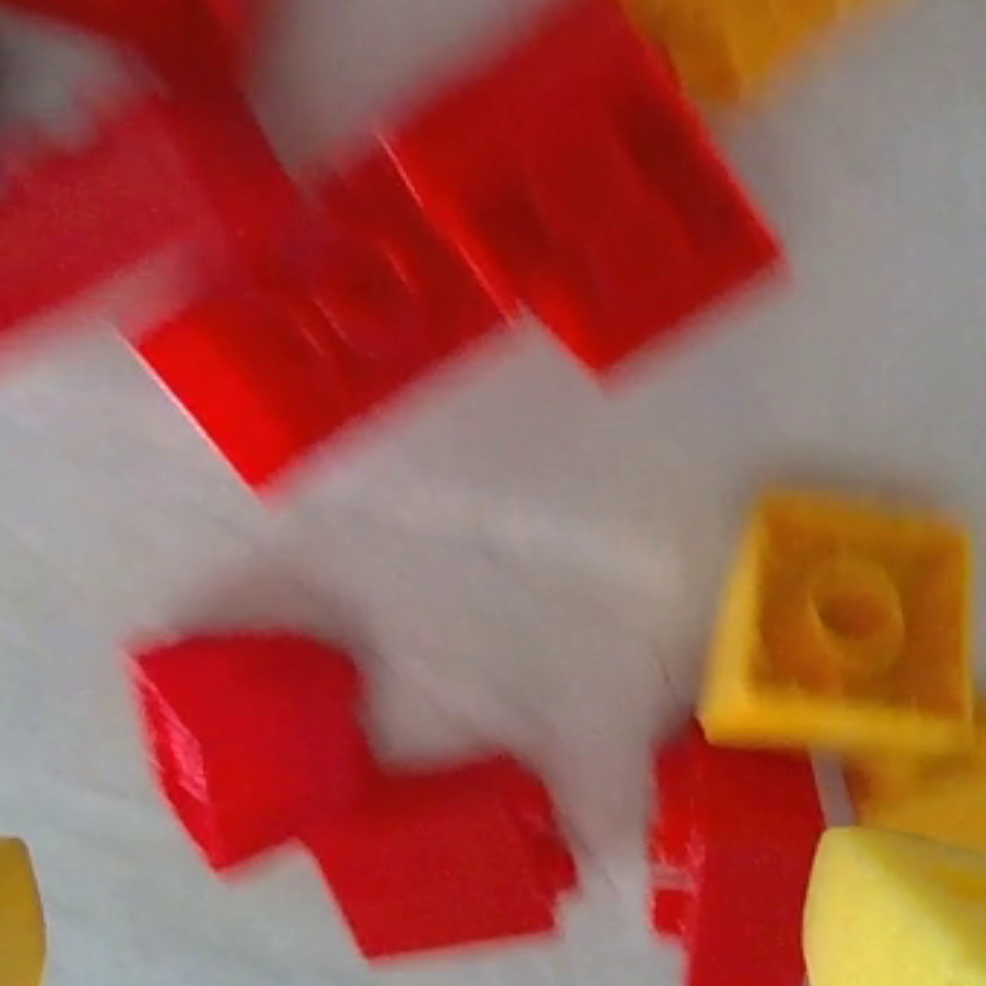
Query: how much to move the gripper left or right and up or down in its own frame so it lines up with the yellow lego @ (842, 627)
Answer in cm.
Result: Shift 6.4 centimeters to the right and 2.4 centimeters down.
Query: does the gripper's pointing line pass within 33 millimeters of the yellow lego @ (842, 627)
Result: No
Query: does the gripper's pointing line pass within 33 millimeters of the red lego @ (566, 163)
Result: No
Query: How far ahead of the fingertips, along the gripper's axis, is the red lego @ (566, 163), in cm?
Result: Close to 7.4 centimeters.
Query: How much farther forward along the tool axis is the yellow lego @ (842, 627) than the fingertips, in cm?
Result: Approx. 7.3 centimeters.
